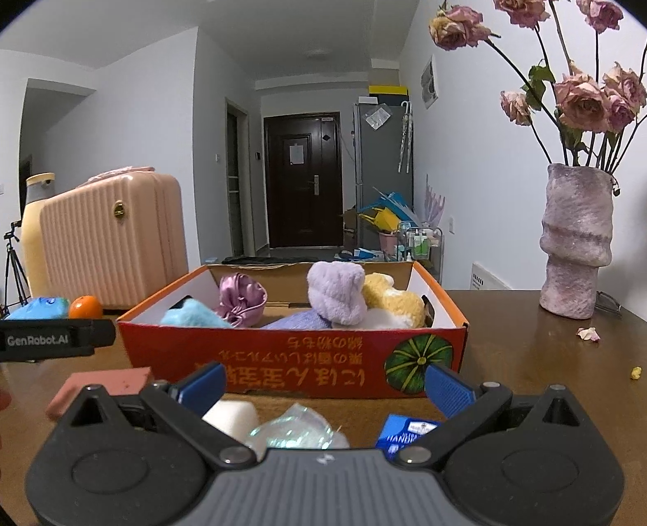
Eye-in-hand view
Which is further off, the white sponge at (230, 417) or the pink satin pouch at (239, 299)? Answer: the pink satin pouch
is the camera less than 0.1 m away from the light blue cloth at (192, 314)
True or false? Answer: false
Checking: how far is the yellow plush at (393, 302) from my camera right now (meters)? Answer: ~0.324 m
Is it the red-orange cardboard box at (293, 358) or the orange at (85, 307) that's farther from the camera? Answer: the orange
